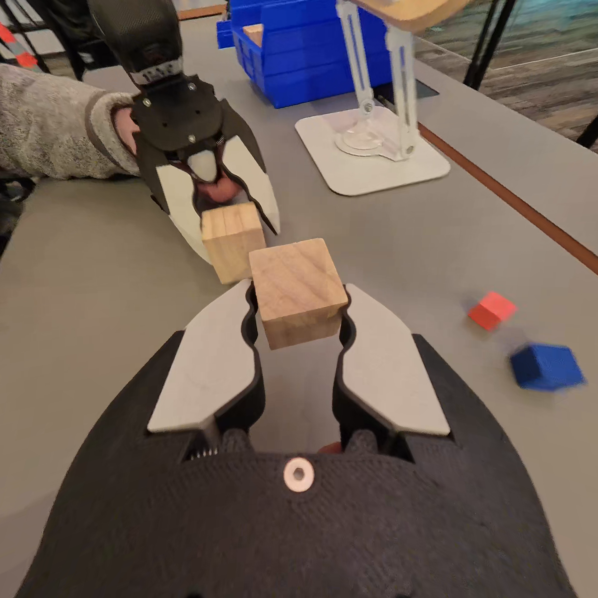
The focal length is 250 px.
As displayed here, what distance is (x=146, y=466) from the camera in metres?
0.06

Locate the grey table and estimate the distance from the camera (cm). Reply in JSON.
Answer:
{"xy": [97, 307], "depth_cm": 24.6}

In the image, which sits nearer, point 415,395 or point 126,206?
point 415,395

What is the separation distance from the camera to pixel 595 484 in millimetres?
153

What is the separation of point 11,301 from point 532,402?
473 mm

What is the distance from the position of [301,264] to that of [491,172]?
0.36m

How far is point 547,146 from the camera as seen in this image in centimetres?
35.4

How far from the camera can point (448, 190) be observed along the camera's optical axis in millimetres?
314

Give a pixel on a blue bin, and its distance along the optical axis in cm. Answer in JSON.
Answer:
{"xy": [310, 55], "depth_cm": 41.9}

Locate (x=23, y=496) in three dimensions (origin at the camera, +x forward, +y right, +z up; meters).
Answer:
(0.166, -0.183, -0.131)

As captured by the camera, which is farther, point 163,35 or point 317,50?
point 317,50

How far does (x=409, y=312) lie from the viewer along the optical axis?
0.23 meters

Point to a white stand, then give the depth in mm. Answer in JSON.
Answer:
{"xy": [372, 152], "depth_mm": 356}

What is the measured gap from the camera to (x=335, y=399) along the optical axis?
0.255ft

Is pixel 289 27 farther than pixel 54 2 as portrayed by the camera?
No

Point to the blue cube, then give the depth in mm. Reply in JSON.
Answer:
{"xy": [547, 367], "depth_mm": 167}

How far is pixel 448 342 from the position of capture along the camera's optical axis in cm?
20.8

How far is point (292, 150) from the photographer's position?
0.39 m

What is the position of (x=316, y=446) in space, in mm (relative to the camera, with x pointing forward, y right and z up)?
(173, 12, -102)

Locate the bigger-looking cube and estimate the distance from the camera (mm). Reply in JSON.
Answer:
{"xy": [296, 291], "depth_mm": 110}

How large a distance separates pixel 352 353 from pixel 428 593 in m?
0.05

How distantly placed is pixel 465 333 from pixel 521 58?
4.10 meters
